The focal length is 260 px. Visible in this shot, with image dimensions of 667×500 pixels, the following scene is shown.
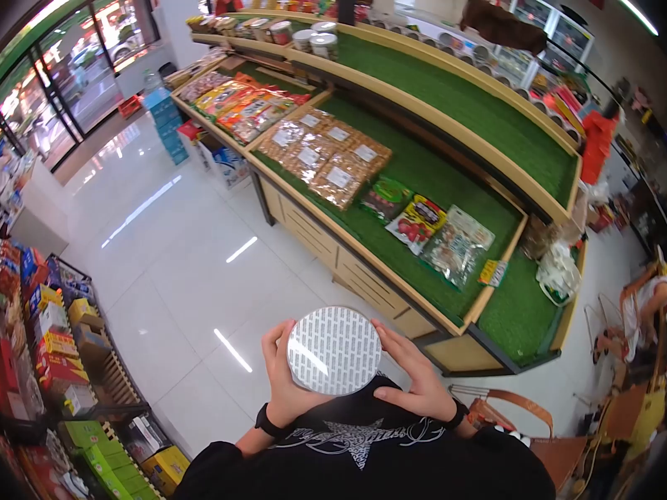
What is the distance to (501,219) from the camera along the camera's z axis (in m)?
0.924

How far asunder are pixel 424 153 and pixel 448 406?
101.5 centimetres

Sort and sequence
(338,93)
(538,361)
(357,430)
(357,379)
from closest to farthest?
(357,379) → (357,430) → (538,361) → (338,93)

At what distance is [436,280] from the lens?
2.886ft

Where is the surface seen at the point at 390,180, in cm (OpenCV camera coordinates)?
(23.6, -28.5, 100.3)

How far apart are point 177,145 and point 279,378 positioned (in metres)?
2.206

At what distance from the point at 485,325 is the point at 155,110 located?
8.312 feet

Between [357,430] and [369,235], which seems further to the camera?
[369,235]

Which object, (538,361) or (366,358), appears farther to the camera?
(538,361)

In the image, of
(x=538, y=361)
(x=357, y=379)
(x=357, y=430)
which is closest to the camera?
(x=357, y=379)

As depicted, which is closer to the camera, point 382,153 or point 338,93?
point 382,153

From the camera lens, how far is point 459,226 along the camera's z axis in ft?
3.048

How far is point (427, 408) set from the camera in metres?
0.253

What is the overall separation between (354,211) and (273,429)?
0.821 metres

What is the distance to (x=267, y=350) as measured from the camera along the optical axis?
0.961ft

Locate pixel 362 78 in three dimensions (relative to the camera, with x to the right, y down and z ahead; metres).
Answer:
(0.100, -0.573, 0.714)

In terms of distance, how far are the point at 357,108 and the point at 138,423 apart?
206.6 centimetres

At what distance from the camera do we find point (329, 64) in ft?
2.477

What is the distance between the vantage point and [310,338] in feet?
0.818

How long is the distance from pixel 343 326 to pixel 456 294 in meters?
0.760

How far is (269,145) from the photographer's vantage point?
3.465 feet

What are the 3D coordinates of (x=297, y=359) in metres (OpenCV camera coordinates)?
(-0.037, 0.114, 0.247)

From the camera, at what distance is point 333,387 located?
238 mm
